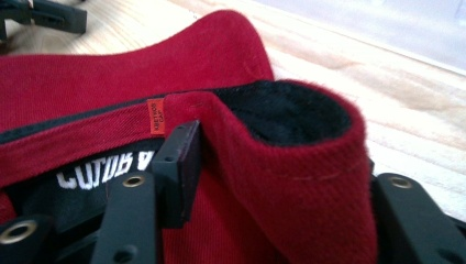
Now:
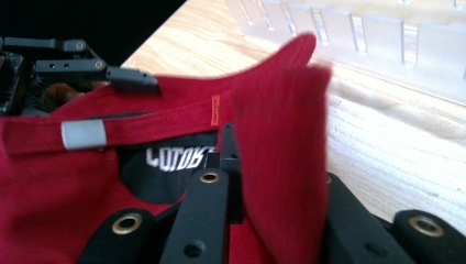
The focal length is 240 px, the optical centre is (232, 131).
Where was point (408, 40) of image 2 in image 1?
out of view
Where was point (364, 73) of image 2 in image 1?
[313, 24]
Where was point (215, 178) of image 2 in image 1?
on the gripper
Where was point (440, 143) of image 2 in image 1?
[410, 116]
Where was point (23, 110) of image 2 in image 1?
out of view
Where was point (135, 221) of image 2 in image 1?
on the gripper
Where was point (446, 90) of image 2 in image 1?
[421, 42]
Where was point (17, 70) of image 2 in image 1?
out of view
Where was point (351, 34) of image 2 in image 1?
out of view
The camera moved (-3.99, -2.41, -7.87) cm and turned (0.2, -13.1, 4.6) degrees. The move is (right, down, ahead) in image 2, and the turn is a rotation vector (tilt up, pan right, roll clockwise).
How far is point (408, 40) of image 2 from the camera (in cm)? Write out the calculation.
Match in image 1: out of view, so can't triangulate
Depth by eye ≈ 16.7 cm
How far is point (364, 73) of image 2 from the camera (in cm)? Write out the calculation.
Match in image 1: (313, 24)
Lens distortion: small
With the camera's turn undone = (313, 24) rotated by (-0.2, 13.1, -4.6) degrees = (370, 4)
Parallax in y = 4 − 73 = -69 px
Pixels from centre = 4 − 131 = -127 px
Depth = (focal length × move down − pixels from centre × move ahead) / parallax = (240 × (-2.41) − (-127) × (-7.87)) / (-69) = (-578.4 − 999.49) / (-69) = -1577.89 / (-69) = 22.9 cm
